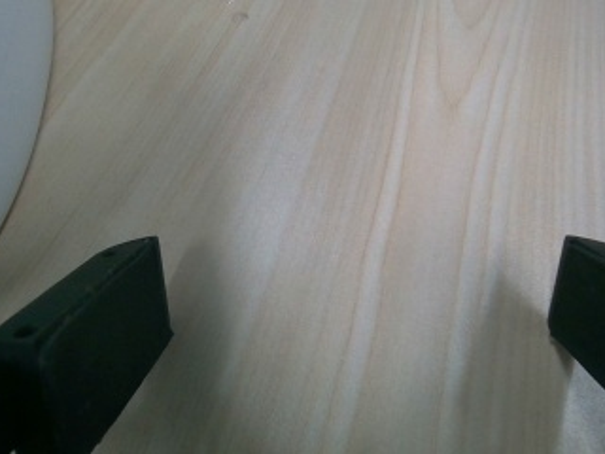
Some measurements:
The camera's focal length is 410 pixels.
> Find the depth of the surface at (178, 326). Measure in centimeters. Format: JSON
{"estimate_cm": 9.9}
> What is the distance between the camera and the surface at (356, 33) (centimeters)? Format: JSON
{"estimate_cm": 14.5}
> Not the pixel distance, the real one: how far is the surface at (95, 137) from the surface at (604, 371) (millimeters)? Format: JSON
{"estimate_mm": 139}
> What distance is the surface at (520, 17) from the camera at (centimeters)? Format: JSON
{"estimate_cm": 14.7}
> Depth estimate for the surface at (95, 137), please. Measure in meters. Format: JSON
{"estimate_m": 0.126}
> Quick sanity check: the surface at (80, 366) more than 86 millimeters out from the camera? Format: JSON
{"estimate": false}
